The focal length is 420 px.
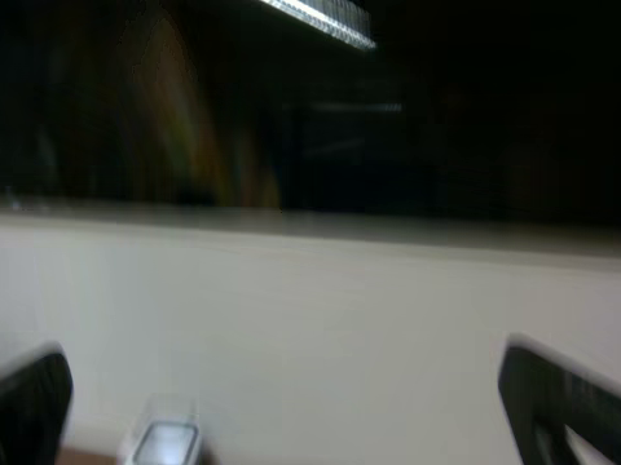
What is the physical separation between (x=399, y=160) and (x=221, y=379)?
0.434 meters

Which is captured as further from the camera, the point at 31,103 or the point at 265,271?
the point at 31,103

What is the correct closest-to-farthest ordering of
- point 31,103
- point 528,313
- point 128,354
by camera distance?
point 528,313 < point 128,354 < point 31,103

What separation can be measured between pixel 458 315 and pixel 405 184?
0.678 feet

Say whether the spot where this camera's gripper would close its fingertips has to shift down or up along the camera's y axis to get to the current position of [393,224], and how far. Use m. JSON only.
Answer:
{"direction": "up", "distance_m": 0.047}

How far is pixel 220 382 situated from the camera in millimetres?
647

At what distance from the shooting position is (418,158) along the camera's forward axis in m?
0.647

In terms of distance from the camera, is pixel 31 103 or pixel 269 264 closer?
pixel 269 264

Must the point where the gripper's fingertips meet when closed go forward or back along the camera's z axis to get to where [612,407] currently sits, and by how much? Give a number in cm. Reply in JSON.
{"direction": "back", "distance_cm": 2.3}

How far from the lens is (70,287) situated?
68.3 cm

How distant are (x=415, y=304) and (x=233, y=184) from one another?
33.6cm

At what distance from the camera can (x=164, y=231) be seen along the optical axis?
673 mm

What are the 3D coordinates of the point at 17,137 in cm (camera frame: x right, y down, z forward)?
(-54.2, -17.6, 73.1)

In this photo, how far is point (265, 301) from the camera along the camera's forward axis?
0.647 m

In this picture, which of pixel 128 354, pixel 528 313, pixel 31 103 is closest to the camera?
pixel 528 313

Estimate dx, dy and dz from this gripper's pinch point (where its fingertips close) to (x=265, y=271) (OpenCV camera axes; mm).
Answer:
(-63, 27, 556)

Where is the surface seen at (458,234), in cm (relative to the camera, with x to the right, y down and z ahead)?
(21.5, 0.3, 63.2)

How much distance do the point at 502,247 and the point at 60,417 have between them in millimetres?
630

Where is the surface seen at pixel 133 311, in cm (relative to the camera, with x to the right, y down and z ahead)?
(-29.0, 13.1, 66.9)

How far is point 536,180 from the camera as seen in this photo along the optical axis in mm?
628

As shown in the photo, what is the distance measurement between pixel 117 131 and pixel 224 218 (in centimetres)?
25.4

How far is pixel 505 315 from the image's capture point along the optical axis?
0.611 metres

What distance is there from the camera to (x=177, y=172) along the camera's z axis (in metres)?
0.686

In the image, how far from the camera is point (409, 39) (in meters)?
0.657

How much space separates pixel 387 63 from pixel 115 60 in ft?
1.535

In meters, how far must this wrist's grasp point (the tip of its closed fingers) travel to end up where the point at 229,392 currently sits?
0.602

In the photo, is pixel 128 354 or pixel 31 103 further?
pixel 31 103
